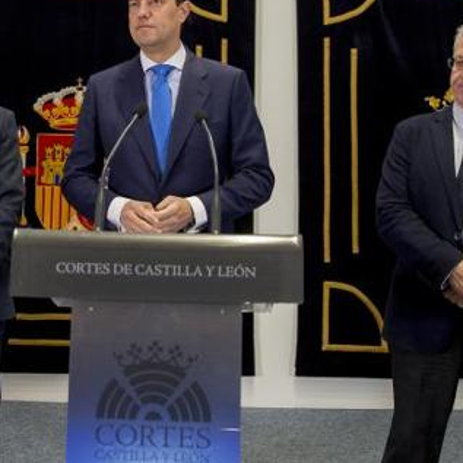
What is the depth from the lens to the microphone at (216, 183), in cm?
178.8
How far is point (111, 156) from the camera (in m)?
1.828
